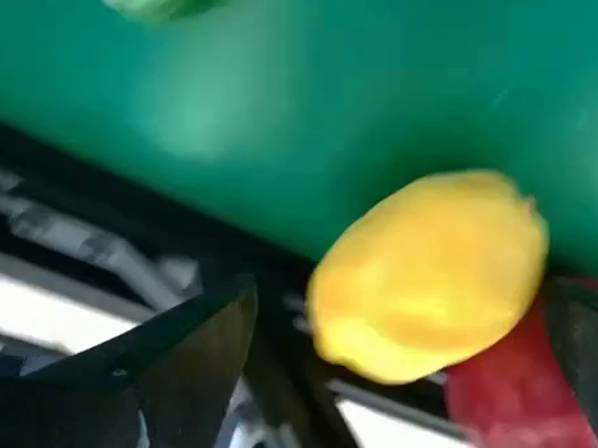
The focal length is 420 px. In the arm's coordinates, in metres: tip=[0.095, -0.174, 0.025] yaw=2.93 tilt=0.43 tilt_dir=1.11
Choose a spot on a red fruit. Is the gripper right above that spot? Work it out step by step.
Red fruit: pixel (513, 376)
Where the gripper would land: (385, 292)
Error right in the picture ≈ 0.038 m
Error up in the picture ≈ -0.023 m
Picture right, in the arm's axes = (cos(yaw), sin(yaw)) = (cos(2.93), sin(2.93)) = (-0.978, 0.210)
Picture up, in the arm's axes = (-sin(yaw), cos(yaw)) = (-0.210, -0.978)
Move = error right × picture right + error up × picture up = 0.038 × (-0.978, 0.210) + (-0.023) × (-0.210, -0.978) = (-0.032, 0.030) m
Target = tip + move = (0.095, -0.174) + (-0.032, 0.030) = (0.063, -0.144) m
Distance to move = √((-0.032)² + 0.030²) = 0.044 m
Lined up (within 0.02 m)? 0.044 ≥ 0.02, so no
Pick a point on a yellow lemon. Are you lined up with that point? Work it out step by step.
Yellow lemon: pixel (430, 272)
Where the gripper would land: (385, 292)
Error right in the picture ≈ 0.011 m
Error up in the picture ≈ 0.007 m
Picture right, in the arm's axes = (cos(yaw), sin(yaw)) = (cos(2.93), sin(2.93)) = (-0.978, 0.210)
Picture up, in the arm's axes = (-sin(yaw), cos(yaw)) = (-0.210, -0.978)
Move = error right × picture right + error up × picture up = 0.011 × (-0.978, 0.210) + 0.007 × (-0.210, -0.978) = (-0.012, -0.005) m
Target = tip + move = (0.095, -0.174) + (-0.012, -0.005) = (0.083, -0.179) m
Distance to move = √((-0.012)² + (-0.005)²) = 0.013 m
Lined up (within 0.02 m)? 0.013 < 0.02, so yes
